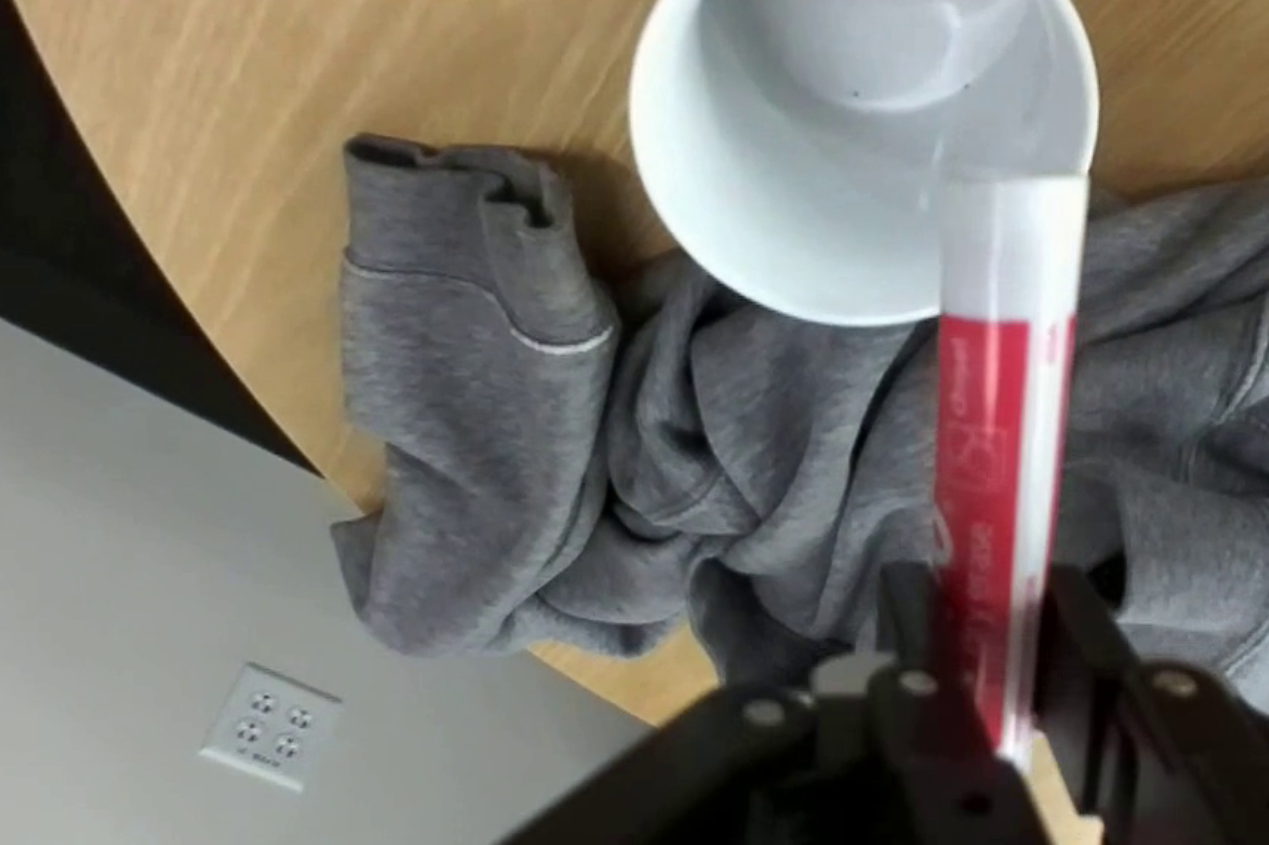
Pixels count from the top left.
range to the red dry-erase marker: 0.145 metres
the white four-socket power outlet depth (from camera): 1.374 metres
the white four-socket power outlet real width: 0.117 metres
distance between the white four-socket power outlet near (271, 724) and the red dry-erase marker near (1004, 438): 1.427 metres
